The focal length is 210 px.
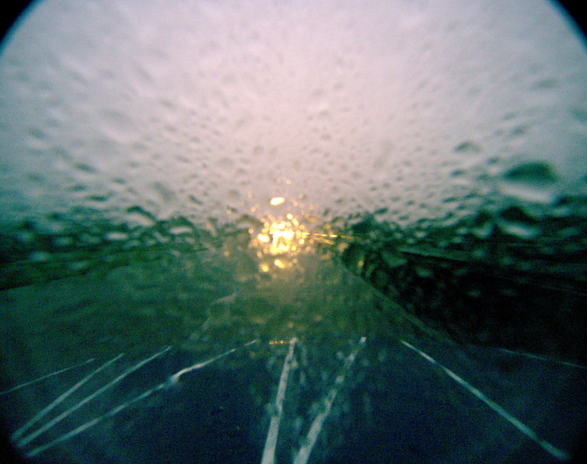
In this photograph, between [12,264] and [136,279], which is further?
[12,264]

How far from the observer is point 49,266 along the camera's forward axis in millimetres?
19213

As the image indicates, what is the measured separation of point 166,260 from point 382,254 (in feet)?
47.4

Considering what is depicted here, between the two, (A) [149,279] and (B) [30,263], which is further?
(B) [30,263]

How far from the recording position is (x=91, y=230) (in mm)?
40703

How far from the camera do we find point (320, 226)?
147ft

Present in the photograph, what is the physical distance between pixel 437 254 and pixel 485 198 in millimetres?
24593

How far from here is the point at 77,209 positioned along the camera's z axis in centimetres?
3976

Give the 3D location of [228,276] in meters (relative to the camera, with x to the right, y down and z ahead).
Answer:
(-2.65, 1.70, 8.23)

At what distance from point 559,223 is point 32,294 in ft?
106

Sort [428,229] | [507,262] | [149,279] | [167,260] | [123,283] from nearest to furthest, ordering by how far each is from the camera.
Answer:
[507,262] → [123,283] → [149,279] → [167,260] → [428,229]

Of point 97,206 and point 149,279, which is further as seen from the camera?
point 97,206

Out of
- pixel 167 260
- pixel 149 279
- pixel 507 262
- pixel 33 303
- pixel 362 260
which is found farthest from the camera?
pixel 167 260

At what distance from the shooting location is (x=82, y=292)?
262 inches

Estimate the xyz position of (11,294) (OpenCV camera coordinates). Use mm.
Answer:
(-9499, 2009, 6915)

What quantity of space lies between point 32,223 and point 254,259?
2370 inches

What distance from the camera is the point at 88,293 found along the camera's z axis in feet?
21.0

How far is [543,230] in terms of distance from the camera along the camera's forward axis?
17591mm

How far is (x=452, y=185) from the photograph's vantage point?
973 inches

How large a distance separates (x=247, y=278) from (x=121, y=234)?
56.1 m

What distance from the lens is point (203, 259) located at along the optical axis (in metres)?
14.3

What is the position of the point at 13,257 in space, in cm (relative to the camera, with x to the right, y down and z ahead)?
(-3429, 280, 2511)

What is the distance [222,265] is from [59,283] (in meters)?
6.21
